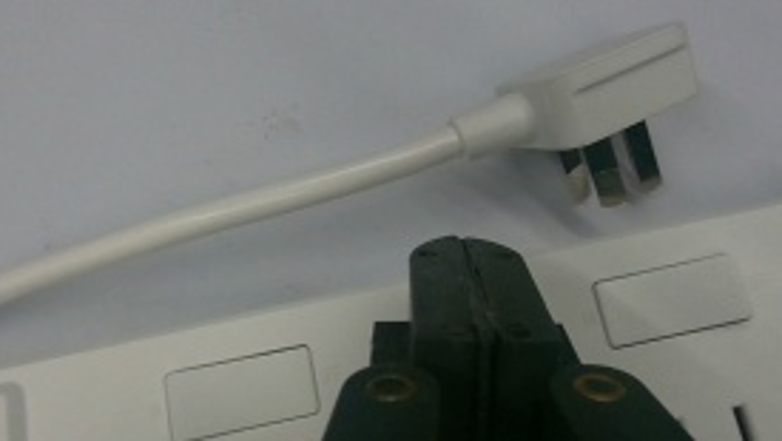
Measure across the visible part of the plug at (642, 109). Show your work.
Real span ≈ 3.4 cm
Edge pixels: (543, 150), (696, 88)
Span in the image = √((696 − 543)² + (150 − 88)²) = 165 px
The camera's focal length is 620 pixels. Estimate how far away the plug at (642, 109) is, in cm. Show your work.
Depth = focal length × real span ÷ span in the image = 620 × 3.4 ÷ 165 = 12.8 cm
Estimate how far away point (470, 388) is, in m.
0.077
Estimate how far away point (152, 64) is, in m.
0.170
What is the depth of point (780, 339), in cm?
12.0
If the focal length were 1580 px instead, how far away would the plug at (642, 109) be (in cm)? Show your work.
Depth = focal length × real span ÷ span in the image = 1580 × 3.4 ÷ 165 = 32.6 cm
